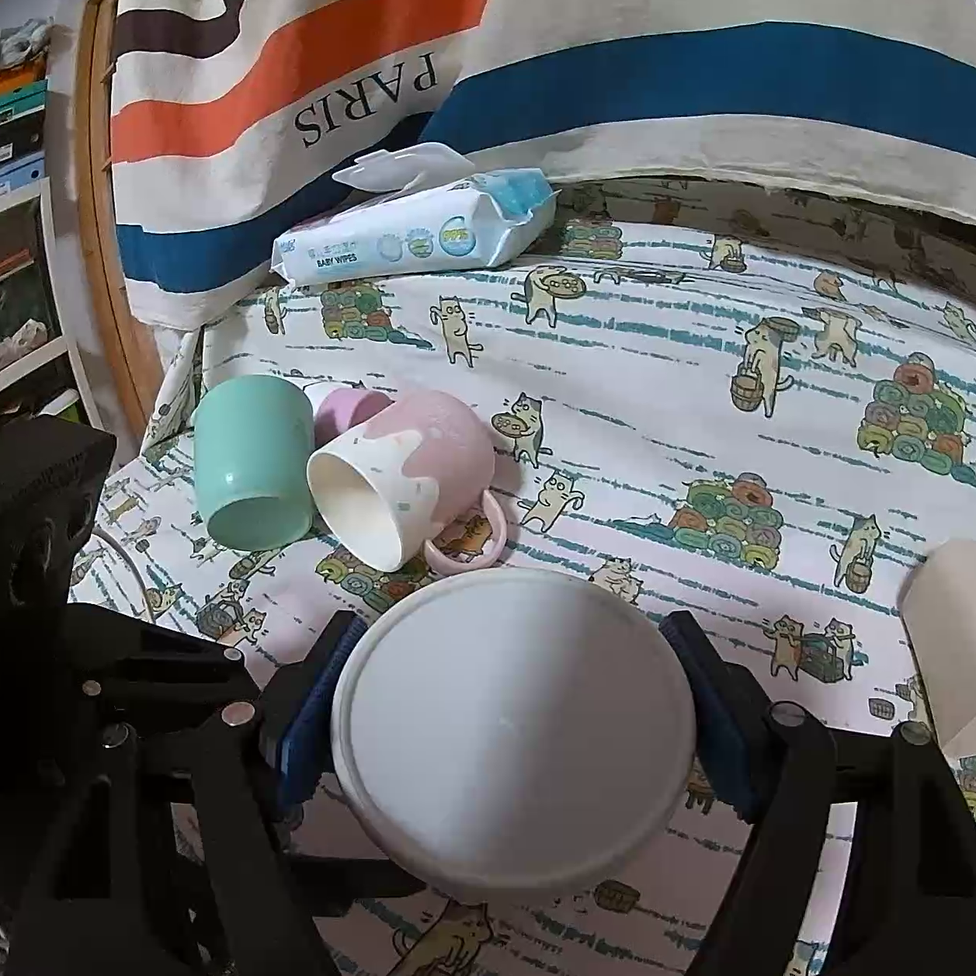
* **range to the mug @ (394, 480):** 9.5 inches.
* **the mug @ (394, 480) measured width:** 4.6 inches.
